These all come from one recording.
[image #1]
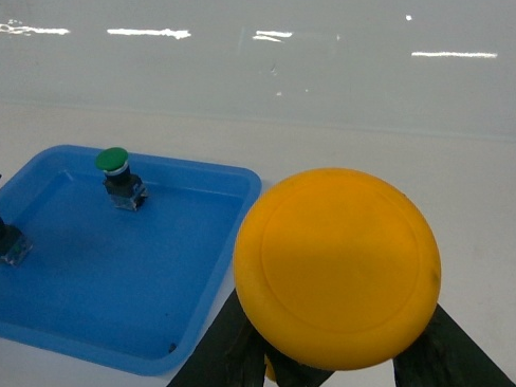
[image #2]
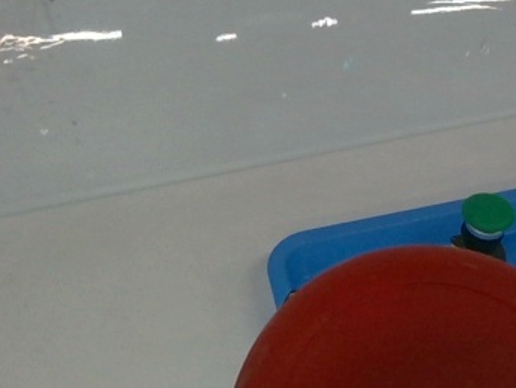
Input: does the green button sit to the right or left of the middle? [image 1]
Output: left
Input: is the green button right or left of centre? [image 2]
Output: right
